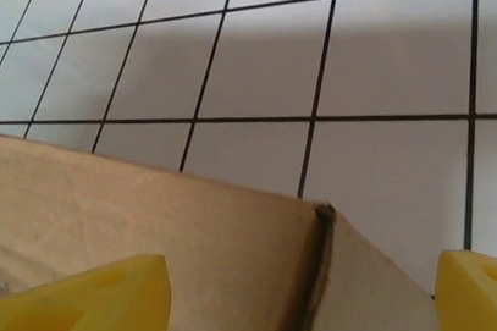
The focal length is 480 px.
**How far are you from the cardboard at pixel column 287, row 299? Measure from the fingertips.**
From the end effector fingertips to the cardboard it is 2.0 cm.

